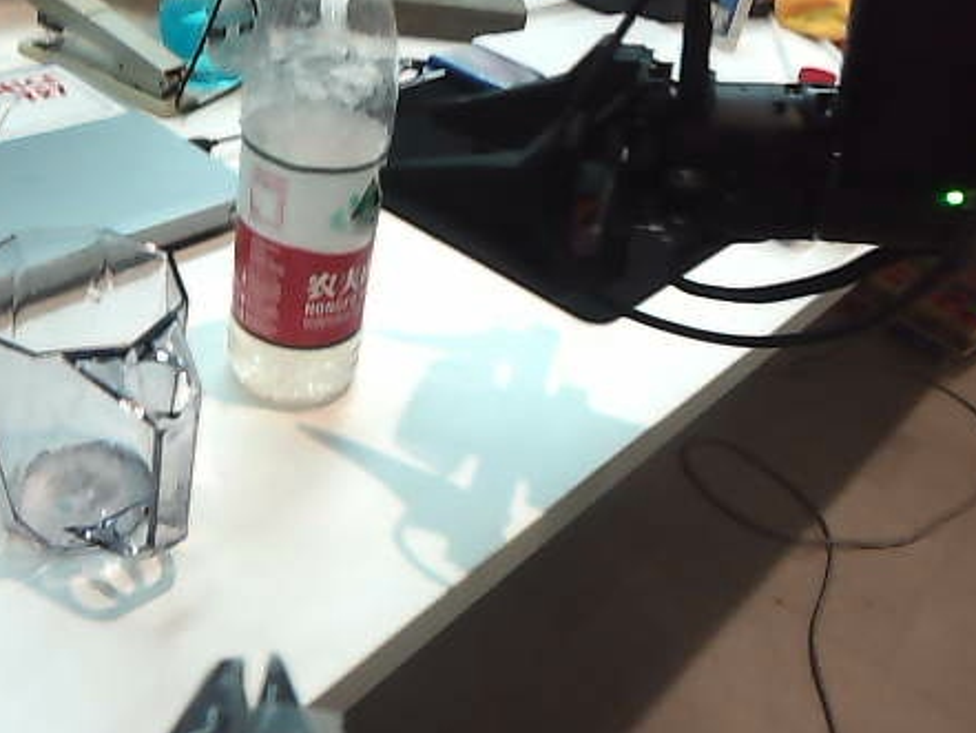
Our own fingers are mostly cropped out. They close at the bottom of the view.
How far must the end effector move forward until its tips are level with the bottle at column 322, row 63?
30 cm

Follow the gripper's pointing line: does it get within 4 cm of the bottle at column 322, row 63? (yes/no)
Yes

